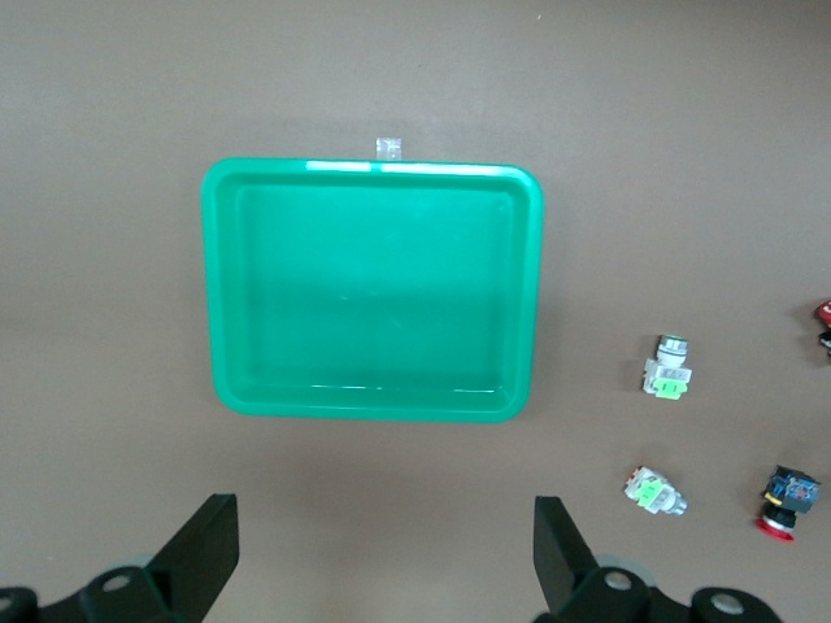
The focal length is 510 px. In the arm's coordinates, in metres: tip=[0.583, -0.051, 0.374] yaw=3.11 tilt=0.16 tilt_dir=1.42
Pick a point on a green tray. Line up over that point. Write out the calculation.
Green tray: pixel (377, 293)
Going straight down, the gripper lands at: (416, 287)
Gap right in the picture ≈ -0.042 m
Gap up in the picture ≈ -0.006 m
Picture right, in the arm's axes = (cos(yaw), sin(yaw)) = (cos(3.11), sin(3.11)) = (-1.000, 0.032)
Picture up, in the arm's axes = (-sin(yaw), cos(yaw)) = (-0.032, -1.000)
Move = gap right × picture right + gap up × picture up = -0.042 × (-1.000, 0.032) + (-0.006) × (-0.032, -1.000) = (0.042, 0.005) m
New position = tip + move = (0.583, -0.051) + (0.042, 0.005) = (0.625, -0.046) m
Distance to move = √(0.042² + 0.005²) = 0.042 m
Lined up to begin with (within 0.02 m)? 0.042 ≥ 0.02, so no
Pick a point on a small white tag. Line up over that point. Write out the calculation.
Small white tag: pixel (387, 146)
Going straight down, the gripper lands at: (416, 287)
Gap right in the picture ≈ -0.027 m
Gap up in the picture ≈ 0.144 m
Picture right, in the arm's axes = (cos(yaw), sin(yaw)) = (cos(3.11), sin(3.11)) = (-1.000, 0.032)
Picture up, in the arm's axes = (-sin(yaw), cos(yaw)) = (-0.032, -1.000)
Move = gap right × picture right + gap up × picture up = -0.027 × (-1.000, 0.032) + 0.144 × (-0.032, -1.000) = (0.022, -0.145) m
New position = tip + move = (0.583, -0.051) + (0.022, -0.145) = (0.605, -0.196) m
Distance to move = √(0.022² + (-0.145)²) = 0.147 m
Lined up to begin with (within 0.02 m)? 0.147 ≥ 0.02, so no
